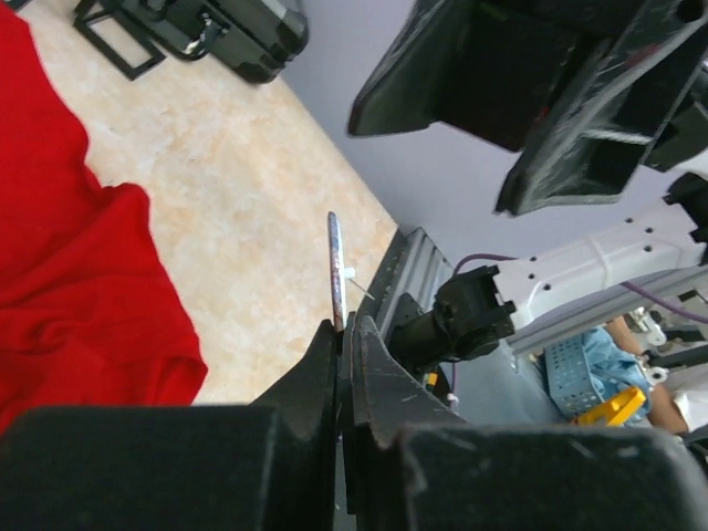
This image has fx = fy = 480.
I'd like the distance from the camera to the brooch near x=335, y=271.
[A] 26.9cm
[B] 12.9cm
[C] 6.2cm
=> [B] 12.9cm
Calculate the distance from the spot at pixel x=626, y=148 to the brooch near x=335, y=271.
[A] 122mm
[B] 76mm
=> [A] 122mm
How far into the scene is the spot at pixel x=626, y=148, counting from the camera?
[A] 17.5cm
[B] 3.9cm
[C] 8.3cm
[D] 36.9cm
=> [A] 17.5cm
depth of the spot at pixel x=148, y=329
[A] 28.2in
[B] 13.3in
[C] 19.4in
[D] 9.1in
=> [B] 13.3in
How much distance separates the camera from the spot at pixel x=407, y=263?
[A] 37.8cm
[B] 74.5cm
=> [B] 74.5cm
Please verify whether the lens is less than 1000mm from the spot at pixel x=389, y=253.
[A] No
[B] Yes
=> [B] Yes
